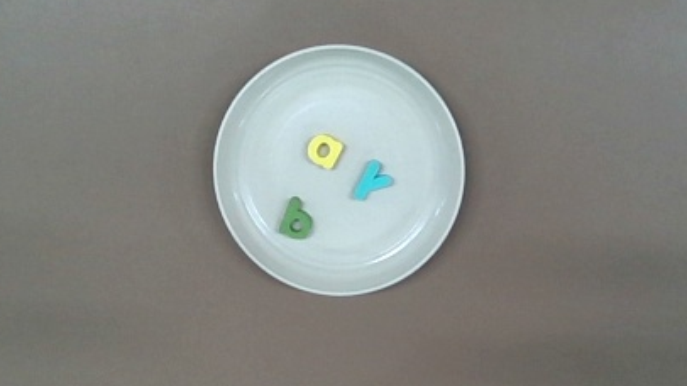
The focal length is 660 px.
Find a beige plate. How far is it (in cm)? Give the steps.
Location: (406, 129)
Edge pixels: (339, 44), (339, 295)
Apparent size = 295 − 44 = 251 px
Actual size ≈ 20.0 cm
Depth = focal length × actual size / apparent size = 660 × 20.0 / 251 = 52.6 cm
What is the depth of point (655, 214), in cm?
54.4
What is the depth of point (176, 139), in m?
0.539
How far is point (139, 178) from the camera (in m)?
0.549
